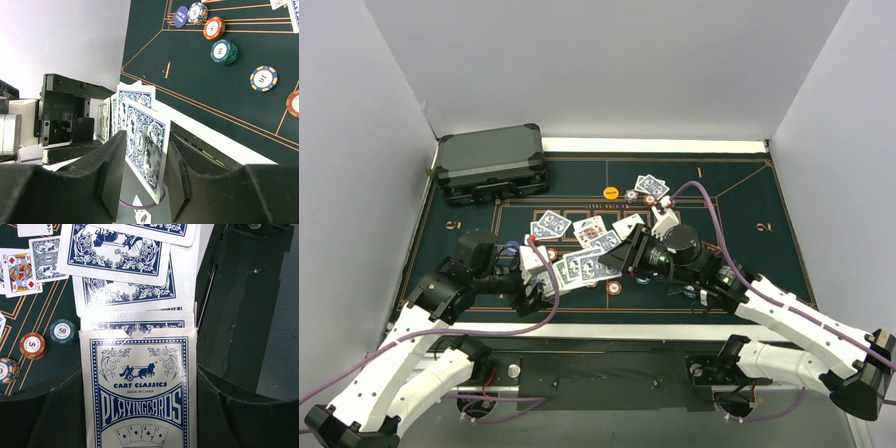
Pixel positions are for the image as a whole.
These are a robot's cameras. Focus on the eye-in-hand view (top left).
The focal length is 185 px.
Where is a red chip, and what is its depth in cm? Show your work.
Pixel: (214, 28)
Opposite edges: (214, 16), (214, 39)
Span in the image = 39 − 16 = 23 px
Physical span ≈ 4.1 cm
Distance from the camera = focal length × physical span ÷ span in the image = 185 × 4.1 ÷ 23 = 33.0 cm
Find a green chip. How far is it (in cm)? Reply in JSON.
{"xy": [224, 50], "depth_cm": 32.3}
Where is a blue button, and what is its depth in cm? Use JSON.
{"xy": [180, 16], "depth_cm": 43.7}
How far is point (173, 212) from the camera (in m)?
0.100
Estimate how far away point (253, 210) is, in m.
0.032
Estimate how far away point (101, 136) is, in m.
0.273
